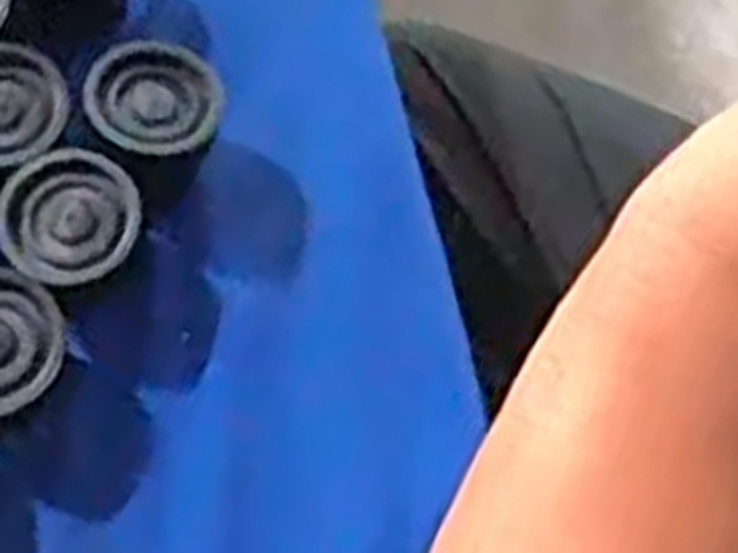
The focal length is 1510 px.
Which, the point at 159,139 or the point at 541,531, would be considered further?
the point at 159,139

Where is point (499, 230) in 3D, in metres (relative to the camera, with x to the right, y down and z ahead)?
(0.044, -0.016, 0.507)

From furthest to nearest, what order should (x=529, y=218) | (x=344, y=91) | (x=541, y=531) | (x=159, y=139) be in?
(x=529, y=218) → (x=344, y=91) → (x=159, y=139) → (x=541, y=531)

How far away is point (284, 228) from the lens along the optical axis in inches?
16.22

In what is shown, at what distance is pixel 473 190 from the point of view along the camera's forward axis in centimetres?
51.3

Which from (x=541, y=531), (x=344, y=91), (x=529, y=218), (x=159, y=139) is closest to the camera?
(x=541, y=531)

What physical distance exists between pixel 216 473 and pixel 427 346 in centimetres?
6.5

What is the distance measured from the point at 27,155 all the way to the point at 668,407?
0.169 m

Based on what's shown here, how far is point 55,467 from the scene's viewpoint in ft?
1.274

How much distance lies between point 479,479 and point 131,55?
0.141m

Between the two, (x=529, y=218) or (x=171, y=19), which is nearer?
(x=171, y=19)

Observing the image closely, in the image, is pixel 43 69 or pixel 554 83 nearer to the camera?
pixel 43 69

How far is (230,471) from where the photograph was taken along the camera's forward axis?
1.295ft

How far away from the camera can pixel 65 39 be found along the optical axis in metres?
0.422

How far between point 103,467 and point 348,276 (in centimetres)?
8.1

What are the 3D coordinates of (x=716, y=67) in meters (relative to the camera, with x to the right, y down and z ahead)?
(0.283, -0.170, 1.225)

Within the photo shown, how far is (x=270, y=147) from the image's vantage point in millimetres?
417

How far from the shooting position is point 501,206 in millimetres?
510

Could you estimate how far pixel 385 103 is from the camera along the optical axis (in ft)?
1.410

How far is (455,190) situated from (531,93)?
0.053 metres

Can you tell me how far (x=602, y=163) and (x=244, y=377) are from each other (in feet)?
0.597

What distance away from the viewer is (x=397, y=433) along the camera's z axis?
0.402m

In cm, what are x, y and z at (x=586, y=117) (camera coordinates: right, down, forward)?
(7.8, -5.7, 54.1)
